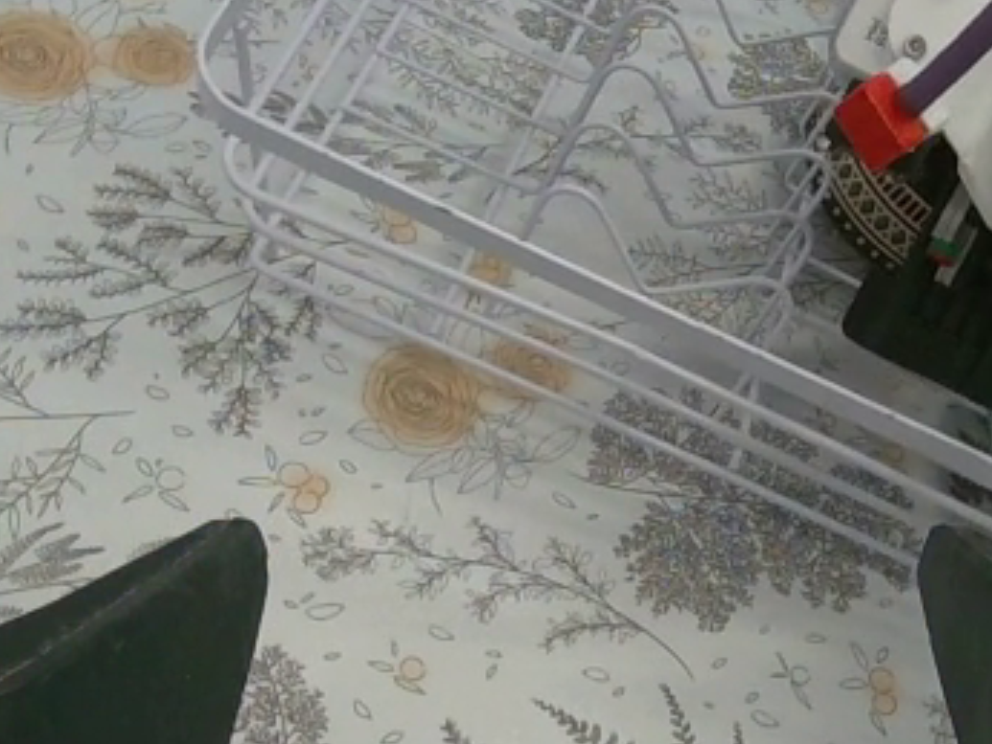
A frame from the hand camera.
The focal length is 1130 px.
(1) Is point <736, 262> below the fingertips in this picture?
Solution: No.
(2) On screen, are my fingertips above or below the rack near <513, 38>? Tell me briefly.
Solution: In the photo, the fingertips are below the rack near <513, 38>.
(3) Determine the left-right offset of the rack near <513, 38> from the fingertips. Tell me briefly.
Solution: Estimate: 4 cm to the left.
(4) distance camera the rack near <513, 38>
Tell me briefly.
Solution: About 46 cm.
